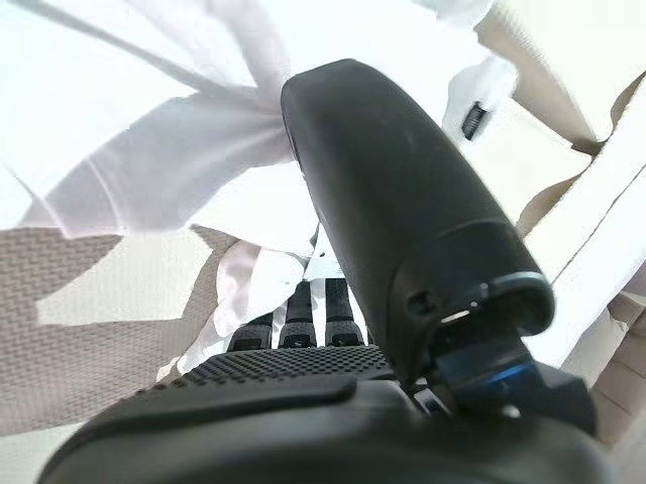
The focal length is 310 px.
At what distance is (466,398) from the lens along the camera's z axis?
49 millimetres

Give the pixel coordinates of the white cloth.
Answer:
[150,121]
